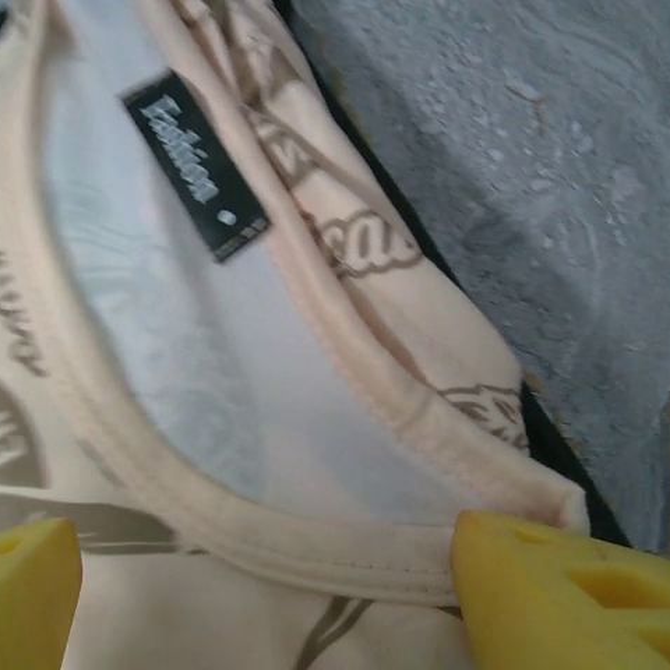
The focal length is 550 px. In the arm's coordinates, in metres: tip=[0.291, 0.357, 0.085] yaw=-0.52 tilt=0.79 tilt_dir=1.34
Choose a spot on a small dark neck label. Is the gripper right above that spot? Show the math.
Small dark neck label: at (196, 165)
Going straight down, the gripper lands at: (286, 538)
Error right in the image: about -0.015 m
Error up in the image: about 0.080 m
Image right, in the arm's axes = (cos(yaw), sin(yaw)) = (cos(-0.52), sin(-0.52)) = (0.868, -0.497)
Image up, in the arm's axes = (-sin(yaw), cos(yaw)) = (0.497, 0.868)
Move = error right * image right + error up * image up = -0.015 * (0.868, -0.497) + 0.080 * (0.497, 0.868) = (0.027, 0.077) m
Goal = tip + move = (0.291, 0.357) + (0.027, 0.077) = (0.318, 0.434) m
Distance to move = sqrt(0.027^2 + 0.077^2) = 0.082 m
Lined up (within 0.02 m)? 0.082 >= 0.02, so no
